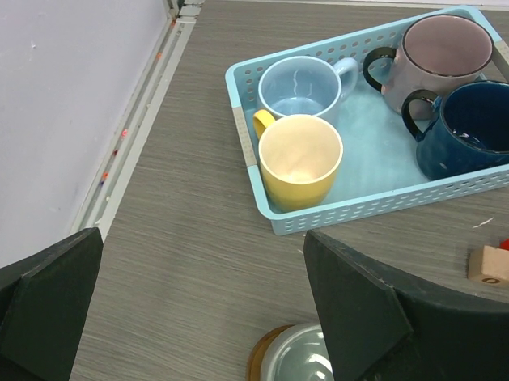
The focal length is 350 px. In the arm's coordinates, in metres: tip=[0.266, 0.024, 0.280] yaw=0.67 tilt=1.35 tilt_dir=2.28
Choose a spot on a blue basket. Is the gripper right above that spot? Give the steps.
Blue basket: at (366, 186)
Where the gripper would land: (245, 320)
Gap right in the picture: about 0.153 m
Gap up in the picture: about 0.146 m
Picture right, in the arm's axes = (cos(yaw), sin(yaw)) = (cos(0.67), sin(0.67)) = (0.784, 0.621)
Picture up, in the arm's axes = (-sin(yaw), cos(yaw)) = (-0.621, 0.784)
Move = gap right * picture right + gap up * picture up = 0.153 * (0.784, 0.621) + 0.146 * (-0.621, 0.784) = (0.029, 0.209) m
New position = tip + move = (0.266, 0.024) + (0.029, 0.209) = (0.295, 0.233) m
Length of the move = sqrt(0.029^2 + 0.209^2) = 0.211 m
Lined up (within 0.02 m)? 0.211 >= 0.02, so no
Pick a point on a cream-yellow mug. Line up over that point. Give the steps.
Cream-yellow mug: at (299, 145)
Where the gripper would land: (245, 320)
Gap right in the picture: about 0.070 m
Gap up in the picture: about 0.153 m
Picture right, in the arm's axes = (cos(yaw), sin(yaw)) = (cos(0.67), sin(0.67)) = (0.784, 0.621)
Picture up, in the arm's axes = (-sin(yaw), cos(yaw)) = (-0.621, 0.784)
Move = gap right * picture right + gap up * picture up = 0.070 * (0.784, 0.621) + 0.153 * (-0.621, 0.784) = (-0.040, 0.163) m
New position = tip + move = (0.266, 0.024) + (-0.040, 0.163) = (0.226, 0.187) m
Length of the move = sqrt((-0.040)^2 + 0.163^2) = 0.168 m
Already lined up (within 0.02 m)? 0.168 >= 0.02, so no
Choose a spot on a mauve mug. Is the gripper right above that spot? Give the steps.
Mauve mug: at (443, 54)
Where the gripper would land: (245, 320)
Gap right in the picture: about 0.237 m
Gap up in the picture: about 0.255 m
Picture right, in the arm's axes = (cos(yaw), sin(yaw)) = (cos(0.67), sin(0.67)) = (0.784, 0.621)
Picture up, in the arm's axes = (-sin(yaw), cos(yaw)) = (-0.621, 0.784)
Move = gap right * picture right + gap up * picture up = 0.237 * (0.784, 0.621) + 0.255 * (-0.621, 0.784) = (0.027, 0.347) m
New position = tip + move = (0.266, 0.024) + (0.027, 0.347) = (0.293, 0.371) m
Length of the move = sqrt(0.027^2 + 0.347^2) = 0.348 m
Lined up (within 0.02 m)? 0.348 >= 0.02, so no
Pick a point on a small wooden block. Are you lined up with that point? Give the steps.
Small wooden block: at (494, 262)
Where the gripper would land: (245, 320)
Gap right in the picture: about 0.246 m
Gap up in the picture: about 0.041 m
Picture right, in the arm's axes = (cos(yaw), sin(yaw)) = (cos(0.67), sin(0.67)) = (0.784, 0.621)
Picture up, in the arm's axes = (-sin(yaw), cos(yaw)) = (-0.621, 0.784)
Move = gap right * picture right + gap up * picture up = 0.246 * (0.784, 0.621) + 0.041 * (-0.621, 0.784) = (0.167, 0.185) m
New position = tip + move = (0.266, 0.024) + (0.167, 0.185) = (0.433, 0.209) m
Length of the move = sqrt(0.167^2 + 0.185^2) = 0.249 m
Lined up (within 0.02 m)? 0.249 >= 0.02, so no
